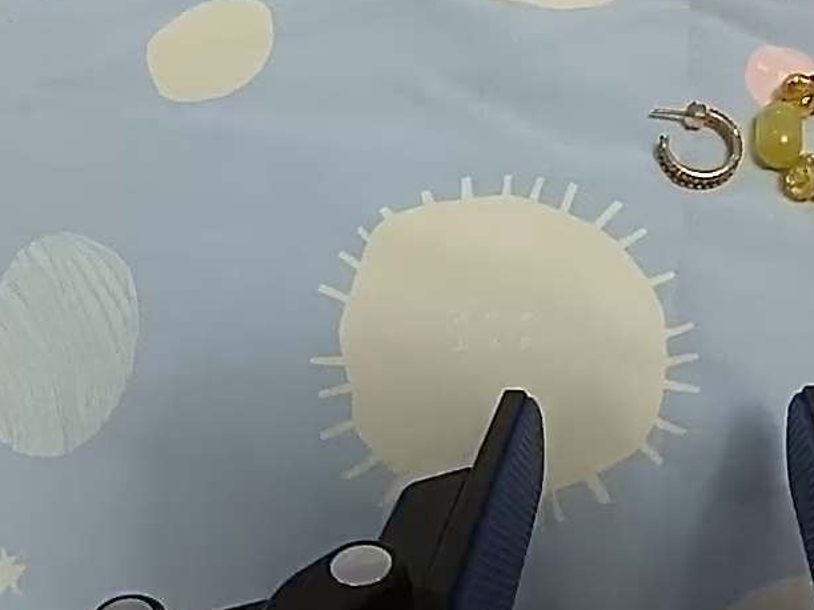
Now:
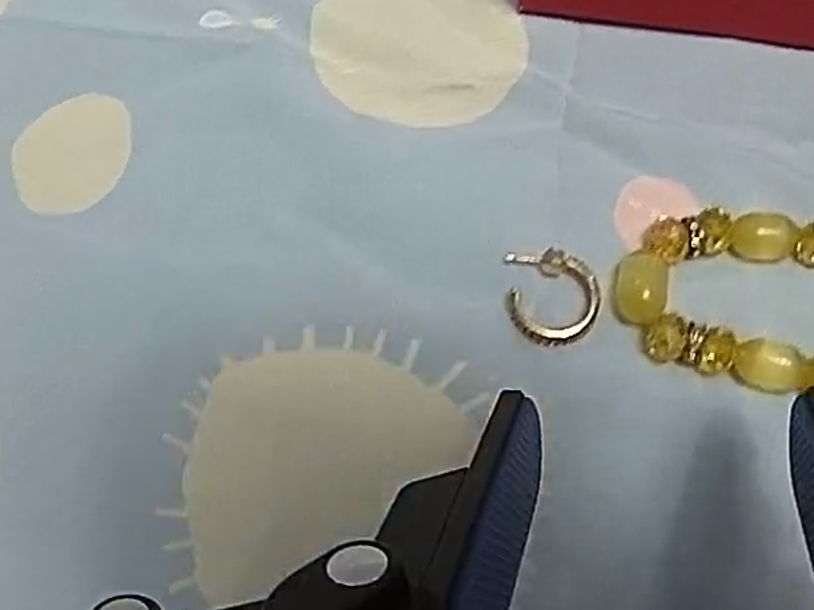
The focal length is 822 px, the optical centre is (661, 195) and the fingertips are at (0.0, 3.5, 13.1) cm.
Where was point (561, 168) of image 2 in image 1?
[692, 41]
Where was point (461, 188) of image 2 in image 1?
[603, 57]
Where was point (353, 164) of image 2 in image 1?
[497, 43]
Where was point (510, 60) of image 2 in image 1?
out of view
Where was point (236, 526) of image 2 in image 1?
[394, 368]
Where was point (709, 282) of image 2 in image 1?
out of view
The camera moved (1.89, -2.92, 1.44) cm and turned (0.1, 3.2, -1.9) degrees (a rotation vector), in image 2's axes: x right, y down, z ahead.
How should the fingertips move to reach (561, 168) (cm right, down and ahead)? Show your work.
Same point in image 1: (692, 41)
Lens distortion: small
With the camera's turn undone = (692, 41) rotated by (-0.1, -3.2, 1.9) degrees = (651, 43)
Shift in y = 43 - 168 = -125 px
Pixels from centre = 43 - 195 = -152 px
Depth = (focal length * move down - pixels from centre * move ahead) / shift = (822 * (-2.92) - (-152) * 1.44) / (-125) = (-2400.24 - (-218.88)) / (-125) = -2181.36 / (-125) = 17.5 cm
Right of the camera = (x - centre x) * depth / focal length = (561 - 661) * 17.5 / 822 = -2.1 cm
Down from the camera = (y - centre y) * depth / focal length = (168 - 195) * 17.5 / 822 = -0.6 cm
From the fingertips = (right, down, depth) - fingertips = (-2.1, -0.6, 17.5) - (0.0, 3.5, 13.1) = (-2.1, -4.1, 4.4) cm
Between the fingers? no
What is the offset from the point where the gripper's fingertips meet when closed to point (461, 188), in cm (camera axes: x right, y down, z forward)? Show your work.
Same point in image 1: (603, 57)
Lens distortion: small
With the camera's turn undone = (603, 57) rotated by (-0.1, -3.2, 1.9) degrees = (561, 55)
Shift in y = 55 - 188 = -133 px
Pixels from centre = 55 - 195 = -140 px
Depth = (focal length * move down - pixels from centre * move ahead) / shift = (822 * (-2.92) - (-140) * 1.44) / (-133) = (-2400.24 - (-201.6)) / (-133) = -2198.64 / (-133) = 16.5 cm
Right of the camera = (x - centre x) * depth / focal length = (461 - 661) * 16.5 / 822 = -4.0 cm
Down from the camera = (y - centre y) * depth / focal length = (188 - 195) * 16.5 / 822 = -0.1 cm
From the fingertips = (right, down, depth) - fingertips = (-4.0, -0.1, 16.5) - (0.0, 3.5, 13.1) = (-4.0, -3.6, 3.4) cm
Between the fingers? no
